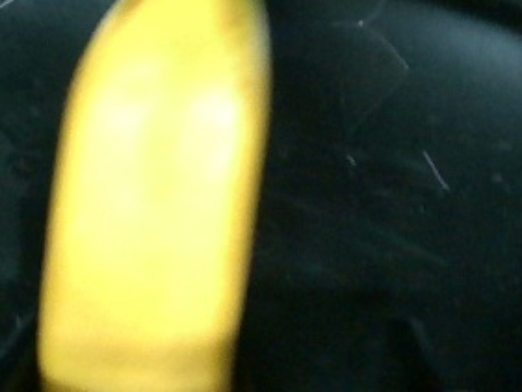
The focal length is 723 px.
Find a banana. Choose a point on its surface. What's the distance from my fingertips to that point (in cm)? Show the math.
Where the fingertips would meet: pixel (222, 375), depth: about 16.4 cm
Banana: pixel (154, 208), depth: about 13.3 cm
Ahead = object depth - fingertip depth = 13.3 - 16.4 = -3.1 cm
Right of the fingertips: about -1.0 cm
Down from the fingertips: about -4.3 cm
Distance = sqrt(ahead^2 + right^2 + down^2) = sqrt((-3.1)^2 + (-1.0)^2 + (-4.3)^2) = 5.4 cm
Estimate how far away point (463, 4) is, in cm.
15.2
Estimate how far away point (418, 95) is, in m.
0.15
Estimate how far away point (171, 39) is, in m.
0.13
